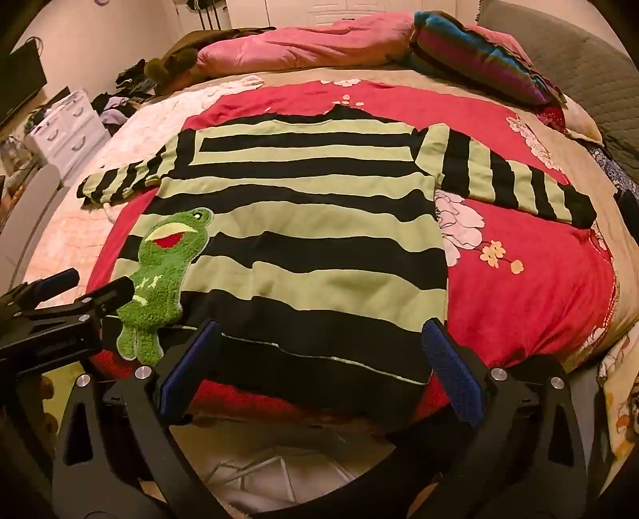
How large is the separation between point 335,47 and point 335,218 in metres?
0.78

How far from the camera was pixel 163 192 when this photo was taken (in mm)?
336

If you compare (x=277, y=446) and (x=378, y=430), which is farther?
(x=277, y=446)

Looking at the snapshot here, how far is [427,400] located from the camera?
17.0 cm

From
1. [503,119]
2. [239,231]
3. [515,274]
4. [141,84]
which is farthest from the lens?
[141,84]

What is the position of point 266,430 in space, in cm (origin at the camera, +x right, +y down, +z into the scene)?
(-14.1, 47.3, 53.1)

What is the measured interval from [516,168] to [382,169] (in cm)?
24.9

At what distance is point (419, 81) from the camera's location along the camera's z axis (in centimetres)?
59.4

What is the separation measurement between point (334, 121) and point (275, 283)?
33.7 cm

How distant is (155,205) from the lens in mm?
318

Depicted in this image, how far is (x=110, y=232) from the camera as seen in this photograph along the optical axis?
30.4 cm

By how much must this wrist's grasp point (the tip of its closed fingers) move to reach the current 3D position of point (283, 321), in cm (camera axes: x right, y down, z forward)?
(-3.2, 2.2, 7.7)

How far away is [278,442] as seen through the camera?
50.5 centimetres

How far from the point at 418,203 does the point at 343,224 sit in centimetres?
9.1

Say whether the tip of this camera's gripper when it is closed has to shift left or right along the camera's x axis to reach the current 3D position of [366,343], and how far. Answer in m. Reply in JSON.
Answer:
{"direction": "right", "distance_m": 0.039}

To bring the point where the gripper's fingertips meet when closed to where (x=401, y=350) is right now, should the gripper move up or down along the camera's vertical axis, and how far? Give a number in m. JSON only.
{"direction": "down", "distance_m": 0.042}

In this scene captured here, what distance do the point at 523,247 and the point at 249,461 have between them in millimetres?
743

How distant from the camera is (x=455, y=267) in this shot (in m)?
0.22

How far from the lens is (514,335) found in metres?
0.17

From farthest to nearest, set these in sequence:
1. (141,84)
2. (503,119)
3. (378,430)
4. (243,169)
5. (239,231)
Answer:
(141,84) → (503,119) → (243,169) → (239,231) → (378,430)

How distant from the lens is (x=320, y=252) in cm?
24.5

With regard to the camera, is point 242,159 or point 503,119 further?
point 503,119

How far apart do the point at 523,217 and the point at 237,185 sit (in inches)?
15.94

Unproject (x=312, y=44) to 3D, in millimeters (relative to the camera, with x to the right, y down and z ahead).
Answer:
(-23, -751, 638)

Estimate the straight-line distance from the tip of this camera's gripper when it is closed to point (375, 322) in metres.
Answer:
0.09

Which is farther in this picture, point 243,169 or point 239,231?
point 243,169

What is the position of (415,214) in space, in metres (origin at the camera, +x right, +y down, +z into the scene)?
(0.107, -0.044, 0.254)
